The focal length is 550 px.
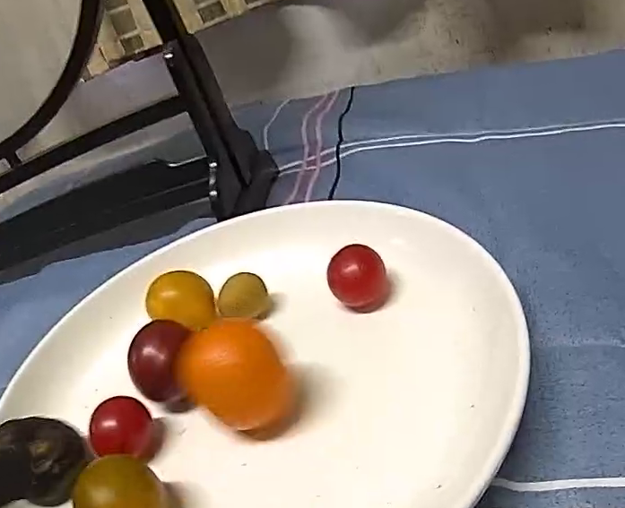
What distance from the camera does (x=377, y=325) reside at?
0.261 metres

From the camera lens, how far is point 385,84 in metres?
0.571

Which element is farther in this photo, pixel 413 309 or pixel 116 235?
pixel 116 235

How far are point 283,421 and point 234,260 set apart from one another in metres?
0.128

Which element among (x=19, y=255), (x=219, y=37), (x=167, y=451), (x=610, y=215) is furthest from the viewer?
(x=219, y=37)

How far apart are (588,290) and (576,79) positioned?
12.35 inches

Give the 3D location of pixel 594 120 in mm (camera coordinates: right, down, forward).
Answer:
(221, -118, 393)

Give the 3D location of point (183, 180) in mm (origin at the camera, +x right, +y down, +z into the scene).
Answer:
(-95, -58, 409)

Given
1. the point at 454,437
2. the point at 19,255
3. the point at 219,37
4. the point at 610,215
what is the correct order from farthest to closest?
the point at 219,37
the point at 19,255
the point at 610,215
the point at 454,437

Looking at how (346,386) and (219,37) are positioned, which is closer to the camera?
(346,386)

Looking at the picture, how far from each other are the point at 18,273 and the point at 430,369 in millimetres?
428

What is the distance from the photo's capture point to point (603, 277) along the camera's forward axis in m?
0.250

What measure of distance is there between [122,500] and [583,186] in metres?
0.311

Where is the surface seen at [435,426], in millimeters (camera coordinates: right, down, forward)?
(48, 64, 200)

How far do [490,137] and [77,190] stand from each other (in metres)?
0.328

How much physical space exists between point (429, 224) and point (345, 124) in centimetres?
25.6

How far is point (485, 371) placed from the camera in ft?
0.663

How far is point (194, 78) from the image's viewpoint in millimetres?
360

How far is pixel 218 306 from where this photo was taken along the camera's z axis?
0.290 m

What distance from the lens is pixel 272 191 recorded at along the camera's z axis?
0.439 m

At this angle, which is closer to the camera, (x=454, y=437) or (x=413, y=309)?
(x=454, y=437)

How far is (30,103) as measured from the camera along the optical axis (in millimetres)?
382

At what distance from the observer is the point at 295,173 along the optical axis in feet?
1.495
